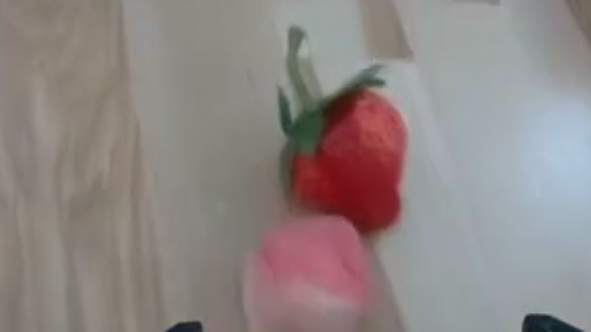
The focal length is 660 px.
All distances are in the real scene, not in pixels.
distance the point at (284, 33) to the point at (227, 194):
60 mm.
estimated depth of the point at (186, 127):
175 mm.
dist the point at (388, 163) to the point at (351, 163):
9 mm.
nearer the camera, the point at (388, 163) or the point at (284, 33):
The point at (388, 163).
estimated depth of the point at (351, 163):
153 mm.
